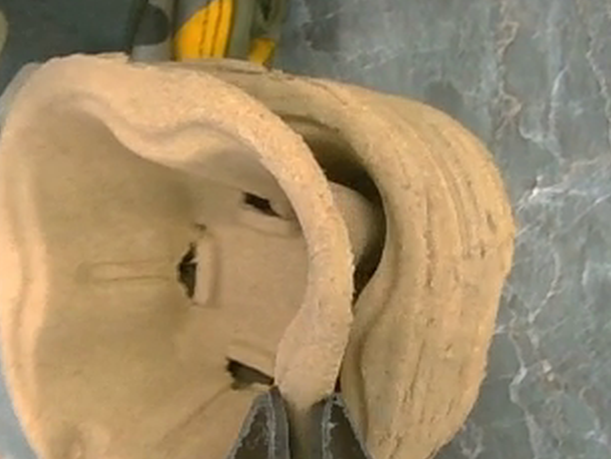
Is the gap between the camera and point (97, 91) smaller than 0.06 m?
No.
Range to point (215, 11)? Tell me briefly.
0.256 m, roughly.
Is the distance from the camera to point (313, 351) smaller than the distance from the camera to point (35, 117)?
Yes.
